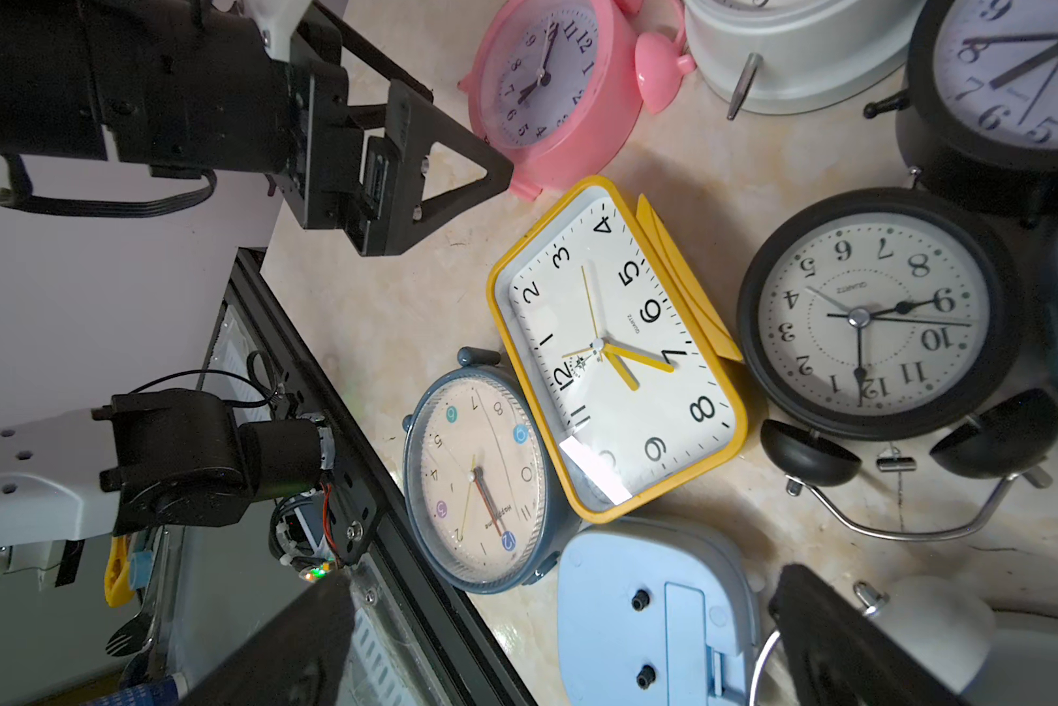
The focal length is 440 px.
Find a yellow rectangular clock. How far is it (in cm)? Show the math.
Location: (621, 349)
Endpoints: (523, 388), (705, 295)
Size in the image = √((705 − 523)² + (388 − 295)²) = 204 px
Real size ≈ 10.8 cm
Depth = focal length × real size / size in the image = 440 × 10.8 / 204 = 23.3 cm
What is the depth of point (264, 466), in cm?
35.1
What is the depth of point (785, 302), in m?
0.17
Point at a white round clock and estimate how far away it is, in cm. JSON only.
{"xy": [795, 36], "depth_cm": 17.5}
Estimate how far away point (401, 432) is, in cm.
36.3
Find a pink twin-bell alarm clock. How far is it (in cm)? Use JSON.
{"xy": [564, 74], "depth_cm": 26.4}
